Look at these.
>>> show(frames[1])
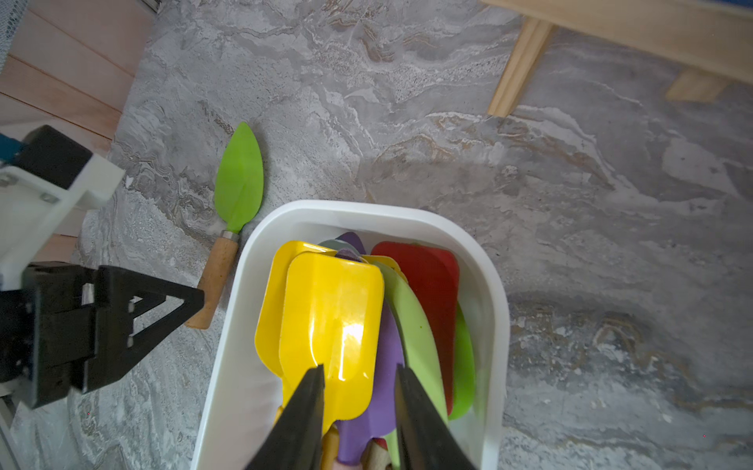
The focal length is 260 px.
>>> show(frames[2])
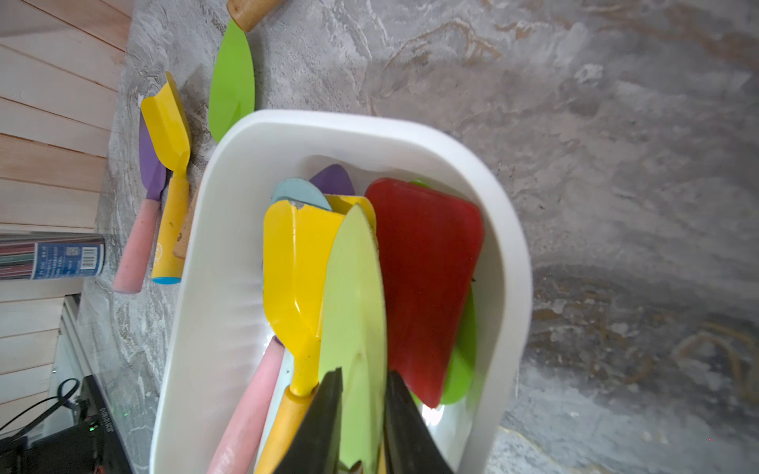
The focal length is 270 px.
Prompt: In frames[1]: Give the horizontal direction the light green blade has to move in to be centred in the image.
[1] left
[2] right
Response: [2]

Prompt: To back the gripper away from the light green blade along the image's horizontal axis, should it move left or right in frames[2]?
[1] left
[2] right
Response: [2]

